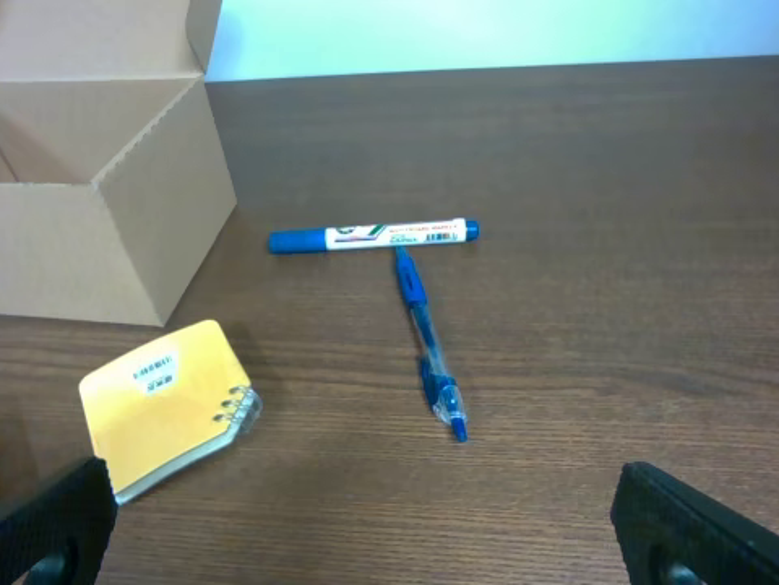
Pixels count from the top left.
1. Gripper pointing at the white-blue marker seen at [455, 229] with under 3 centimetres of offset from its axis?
no
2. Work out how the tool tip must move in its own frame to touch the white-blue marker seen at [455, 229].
right by 5.7 centimetres, down by 3.6 centimetres, forward by 26.1 centimetres
